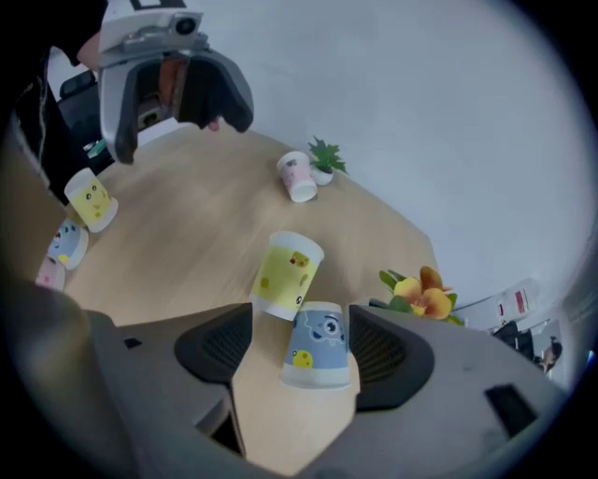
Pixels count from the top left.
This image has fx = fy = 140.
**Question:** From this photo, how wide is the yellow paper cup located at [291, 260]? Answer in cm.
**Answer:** approximately 5.6 centimeters

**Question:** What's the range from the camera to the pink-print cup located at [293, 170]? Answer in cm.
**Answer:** approximately 25.5 centimeters

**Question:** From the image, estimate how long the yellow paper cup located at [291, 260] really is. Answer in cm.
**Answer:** approximately 8.8 centimeters

